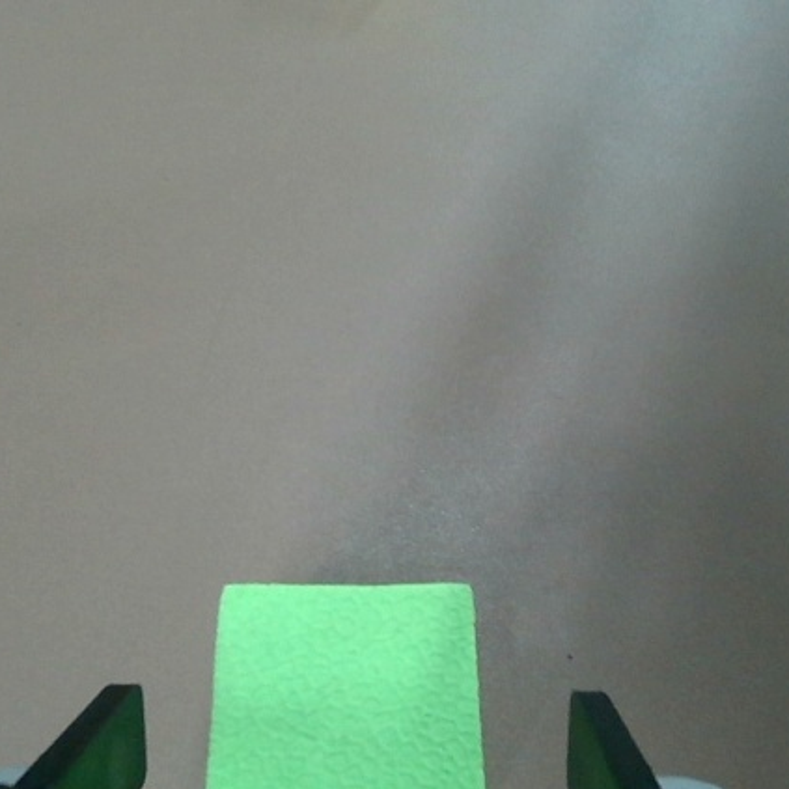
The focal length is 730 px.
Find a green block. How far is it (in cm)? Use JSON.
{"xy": [347, 728], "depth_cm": 15.5}
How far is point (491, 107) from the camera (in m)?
0.33
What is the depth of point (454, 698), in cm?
15.8
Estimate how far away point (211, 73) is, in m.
0.34
